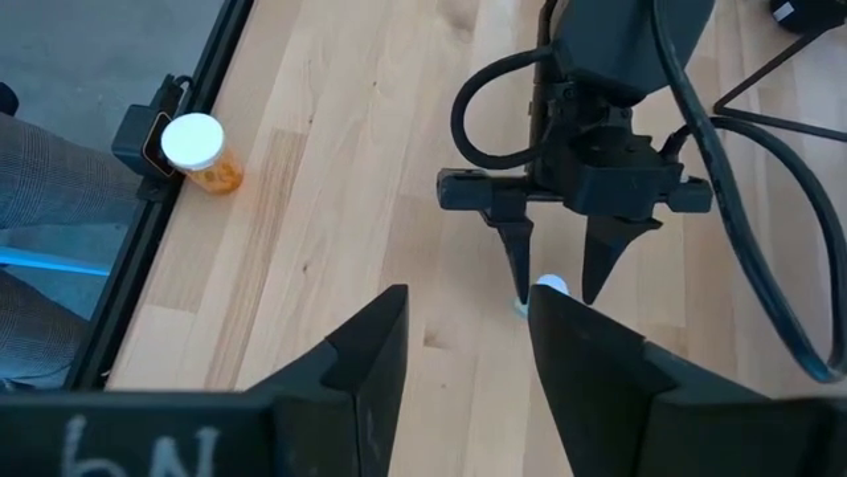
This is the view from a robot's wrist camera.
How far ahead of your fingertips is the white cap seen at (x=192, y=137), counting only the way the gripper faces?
23.8 cm
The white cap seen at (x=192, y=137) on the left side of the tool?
yes
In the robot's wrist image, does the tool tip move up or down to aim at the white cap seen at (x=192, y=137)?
up
